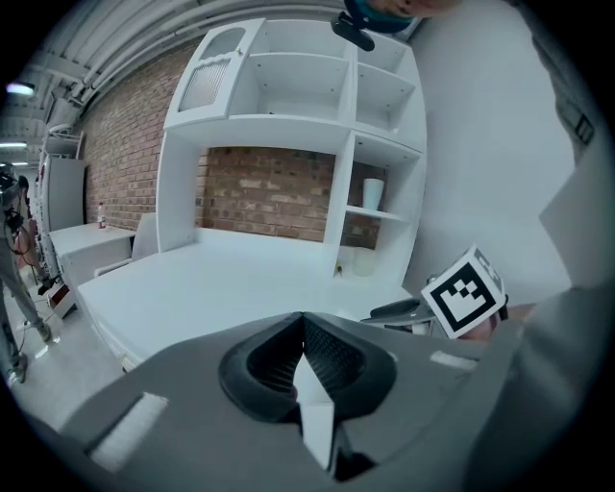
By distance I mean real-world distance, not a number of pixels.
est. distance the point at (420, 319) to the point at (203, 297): 0.420 m
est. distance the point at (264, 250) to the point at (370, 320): 0.581 m
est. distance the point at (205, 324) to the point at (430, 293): 0.354 m
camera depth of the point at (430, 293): 0.122 m
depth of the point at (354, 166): 0.683 m
